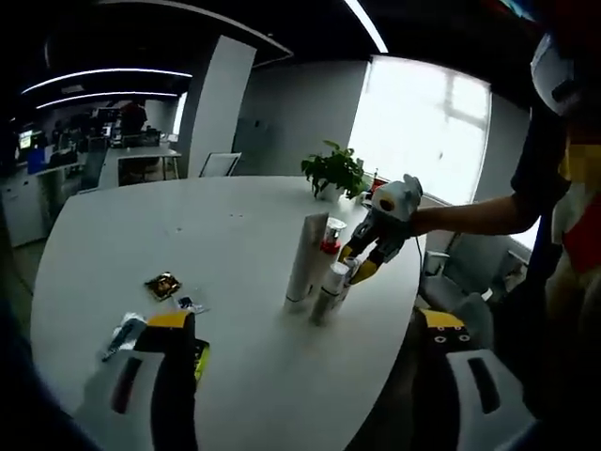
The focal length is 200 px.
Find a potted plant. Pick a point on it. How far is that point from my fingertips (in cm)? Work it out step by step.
Where the fingertips would meet: pixel (300, 300), depth ≈ 12.4 cm
Potted plant: pixel (334, 174), depth ≈ 102.0 cm
Ahead = object depth - fingertip depth = 102.0 - 12.4 = 89.6 cm
Right of the fingertips ≈ 16.7 cm
Down from the fingertips ≈ -31.6 cm
Total distance = √(ahead² + right² + down²) = √(89.6² + 16.7² + (-31.6)²) = 96.5 cm
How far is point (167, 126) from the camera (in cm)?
444.7
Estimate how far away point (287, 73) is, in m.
2.763
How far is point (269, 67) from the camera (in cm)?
294.0
